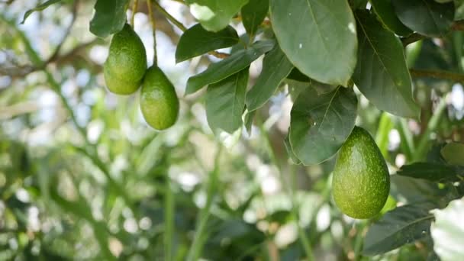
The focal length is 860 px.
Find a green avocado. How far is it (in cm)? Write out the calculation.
Location: (360, 177)
Edge pixels: (359, 127), (361, 218)
Apparent size = sqrt((361 - 359)^2 + (218 - 127)^2) = 91 px
Physical size ≈ 10.4 cm
Depth = focal length * physical size / apparent size = 860 * 10.4 / 91 = 98.3 cm
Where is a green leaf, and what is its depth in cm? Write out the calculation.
Location: (383, 69)
Edge pixels: (361, 11), (402, 116)
Apparent size = sqrt((402 - 361)^2 + (116 - 11)^2) = 113 px
Physical size ≈ 12.5 cm
Depth = focal length * physical size / apparent size = 860 * 12.5 / 113 = 95.1 cm
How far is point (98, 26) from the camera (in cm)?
100.7
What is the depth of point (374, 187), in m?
0.98
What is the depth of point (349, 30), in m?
0.85
